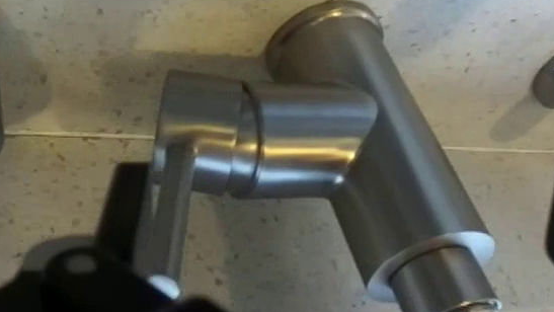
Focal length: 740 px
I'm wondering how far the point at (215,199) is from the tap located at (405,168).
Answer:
Around 4.0 in
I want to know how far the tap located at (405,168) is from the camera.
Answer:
Around 10.7 in
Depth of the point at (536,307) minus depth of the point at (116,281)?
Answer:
Around 10.9 in
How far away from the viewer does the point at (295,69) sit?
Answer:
Around 12.3 in
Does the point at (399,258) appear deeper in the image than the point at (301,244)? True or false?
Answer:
False
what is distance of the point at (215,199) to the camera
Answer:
Around 13.3 in
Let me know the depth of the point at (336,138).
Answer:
Around 10.7 in
